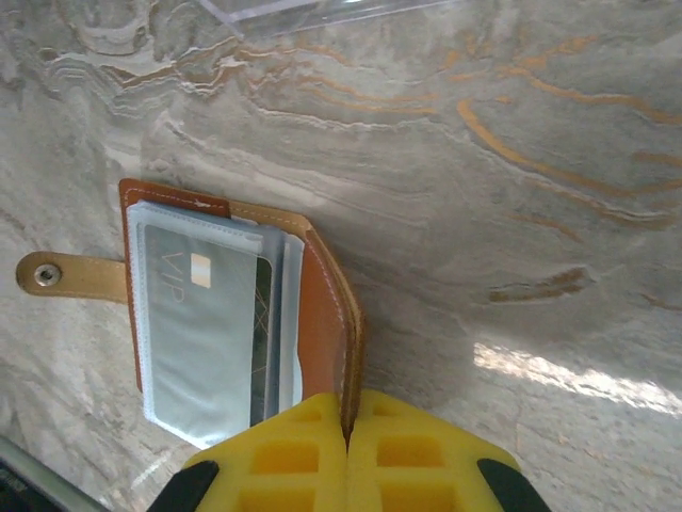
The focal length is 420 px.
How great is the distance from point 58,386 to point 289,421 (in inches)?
10.44

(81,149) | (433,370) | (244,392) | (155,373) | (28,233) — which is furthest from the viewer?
(28,233)

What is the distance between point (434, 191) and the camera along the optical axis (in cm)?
11.1

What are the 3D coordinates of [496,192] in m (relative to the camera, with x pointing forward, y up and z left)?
(0.103, 0.016, -0.038)

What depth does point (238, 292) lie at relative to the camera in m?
0.136

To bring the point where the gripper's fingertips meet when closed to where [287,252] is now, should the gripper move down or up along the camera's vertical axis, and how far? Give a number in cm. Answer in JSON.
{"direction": "up", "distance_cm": 3.7}

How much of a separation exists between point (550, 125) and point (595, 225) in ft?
0.082

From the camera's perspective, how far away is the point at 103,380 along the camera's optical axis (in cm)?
23.3

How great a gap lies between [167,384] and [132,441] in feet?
0.332

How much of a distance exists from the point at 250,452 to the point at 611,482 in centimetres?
9.5

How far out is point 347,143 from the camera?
0.120m

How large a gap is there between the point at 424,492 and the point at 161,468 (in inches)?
8.51

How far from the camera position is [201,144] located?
150 millimetres

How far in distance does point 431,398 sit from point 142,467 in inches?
7.66

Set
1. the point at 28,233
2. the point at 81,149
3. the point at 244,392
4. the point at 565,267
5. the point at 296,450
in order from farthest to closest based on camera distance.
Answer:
1. the point at 28,233
2. the point at 81,149
3. the point at 244,392
4. the point at 565,267
5. the point at 296,450

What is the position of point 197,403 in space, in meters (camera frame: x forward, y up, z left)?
(0.158, -0.056, 0.055)

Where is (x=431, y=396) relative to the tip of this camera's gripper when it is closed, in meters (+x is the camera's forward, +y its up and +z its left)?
(0.034, -0.007, -0.026)

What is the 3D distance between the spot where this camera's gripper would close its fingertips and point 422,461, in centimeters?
2.5

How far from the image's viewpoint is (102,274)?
191mm

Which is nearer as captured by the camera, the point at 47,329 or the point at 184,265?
the point at 184,265

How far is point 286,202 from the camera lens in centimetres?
13.7

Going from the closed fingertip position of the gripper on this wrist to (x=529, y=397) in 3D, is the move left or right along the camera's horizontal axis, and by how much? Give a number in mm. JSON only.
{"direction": "right", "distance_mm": 49}

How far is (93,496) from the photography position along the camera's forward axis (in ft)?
0.930

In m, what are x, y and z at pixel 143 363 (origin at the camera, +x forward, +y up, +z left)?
(0.169, -0.044, 0.081)

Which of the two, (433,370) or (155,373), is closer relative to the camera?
(433,370)

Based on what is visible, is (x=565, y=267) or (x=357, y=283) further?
(x=357, y=283)

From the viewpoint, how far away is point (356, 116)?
117 mm
